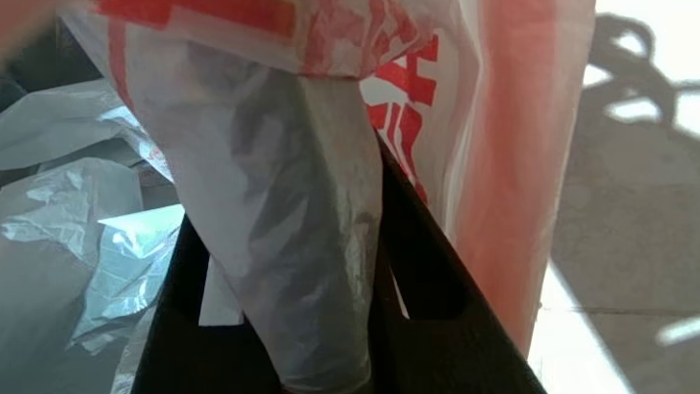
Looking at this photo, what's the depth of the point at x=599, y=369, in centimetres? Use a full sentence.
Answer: In camera coordinates, the point at x=599, y=369 has a depth of 34 cm.
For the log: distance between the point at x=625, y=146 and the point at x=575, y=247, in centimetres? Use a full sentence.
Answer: Going straight from the point at x=625, y=146 to the point at x=575, y=247 covers 5 cm.
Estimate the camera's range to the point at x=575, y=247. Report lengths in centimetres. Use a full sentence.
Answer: The z-distance from the camera to the point at x=575, y=247 is 33 cm.
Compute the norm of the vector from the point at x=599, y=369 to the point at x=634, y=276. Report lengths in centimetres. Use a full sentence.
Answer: A straight line from the point at x=599, y=369 to the point at x=634, y=276 would be 5 cm long.
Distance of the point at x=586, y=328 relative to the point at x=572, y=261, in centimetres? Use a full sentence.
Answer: The Euclidean distance from the point at x=572, y=261 to the point at x=586, y=328 measures 3 cm.
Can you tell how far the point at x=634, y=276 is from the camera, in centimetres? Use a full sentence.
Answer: The point at x=634, y=276 appears at a camera distance of 33 cm.
